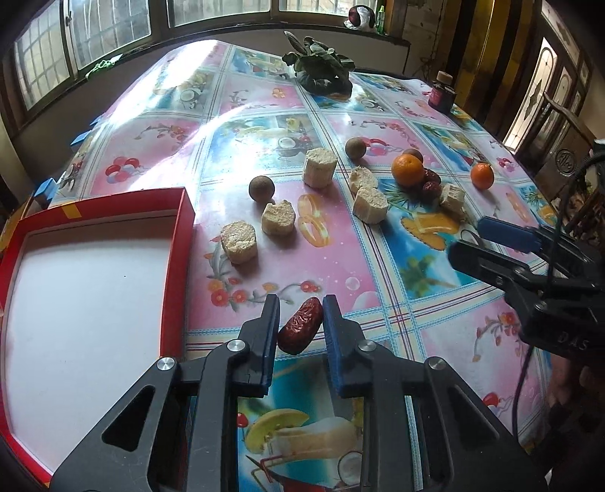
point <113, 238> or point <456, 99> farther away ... point <456, 99>
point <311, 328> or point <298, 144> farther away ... point <298, 144>
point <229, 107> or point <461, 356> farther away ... point <229, 107>
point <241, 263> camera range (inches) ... 6
